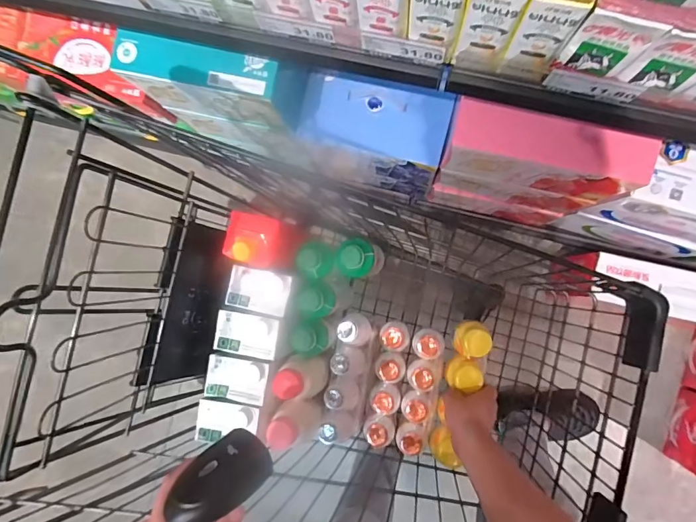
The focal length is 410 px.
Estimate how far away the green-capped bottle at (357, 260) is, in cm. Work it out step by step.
Edge pixels: (336, 258), (384, 258)
True span ~ 7.8 cm
Span in pixels = 384 - 336 = 48 px
Distance from the camera = focal length * true span / span in pixels = 410 * 7.8 / 48 = 66.6 cm
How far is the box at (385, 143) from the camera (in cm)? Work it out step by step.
Edge pixels: (300, 116), (443, 148)
True span ~ 31.1 cm
Span in pixels = sqrt((443 - 300)**2 + (148 - 116)**2) = 147 px
Distance from the camera = focal length * true span / span in pixels = 410 * 31.1 / 147 = 86.7 cm
